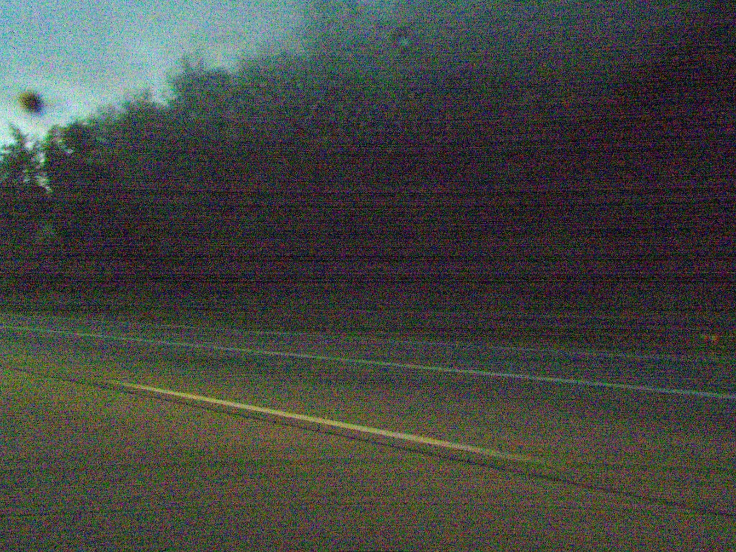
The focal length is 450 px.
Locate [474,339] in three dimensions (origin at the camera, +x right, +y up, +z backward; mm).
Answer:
(3045, -1730, -12778)

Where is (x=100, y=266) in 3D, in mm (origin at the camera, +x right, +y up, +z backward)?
(-27784, 911, -47372)

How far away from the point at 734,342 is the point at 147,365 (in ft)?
42.0

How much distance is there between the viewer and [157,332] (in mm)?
15830

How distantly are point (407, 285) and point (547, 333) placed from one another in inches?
546

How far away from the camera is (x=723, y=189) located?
21525mm

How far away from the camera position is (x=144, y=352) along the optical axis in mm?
11007

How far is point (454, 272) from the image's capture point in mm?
22573

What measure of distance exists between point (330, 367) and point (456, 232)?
1602 centimetres

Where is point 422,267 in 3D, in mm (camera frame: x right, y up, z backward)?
(2968, 413, -24629)

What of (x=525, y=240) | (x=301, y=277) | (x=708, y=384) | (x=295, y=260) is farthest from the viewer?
(x=295, y=260)

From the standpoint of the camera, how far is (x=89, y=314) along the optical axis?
941 inches

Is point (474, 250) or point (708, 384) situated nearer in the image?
point (708, 384)

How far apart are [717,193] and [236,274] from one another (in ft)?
87.1

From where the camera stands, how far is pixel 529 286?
20381 mm

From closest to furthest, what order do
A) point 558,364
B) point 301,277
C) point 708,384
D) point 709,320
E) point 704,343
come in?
1. point 708,384
2. point 558,364
3. point 704,343
4. point 709,320
5. point 301,277

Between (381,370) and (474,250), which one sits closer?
(381,370)

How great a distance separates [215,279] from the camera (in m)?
30.2

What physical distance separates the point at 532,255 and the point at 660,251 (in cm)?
583

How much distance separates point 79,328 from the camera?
17439mm

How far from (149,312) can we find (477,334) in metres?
16.8

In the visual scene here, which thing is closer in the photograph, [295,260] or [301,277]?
[301,277]

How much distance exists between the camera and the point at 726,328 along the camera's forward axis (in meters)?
9.91
